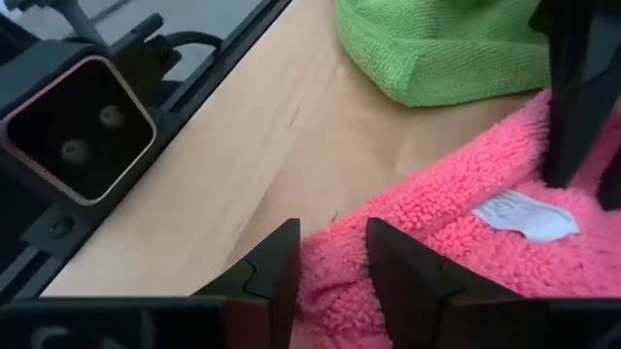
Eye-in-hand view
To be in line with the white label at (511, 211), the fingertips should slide 6 cm right.
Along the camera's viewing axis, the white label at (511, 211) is 11 cm out.
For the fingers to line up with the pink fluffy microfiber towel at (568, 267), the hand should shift 7 cm right.
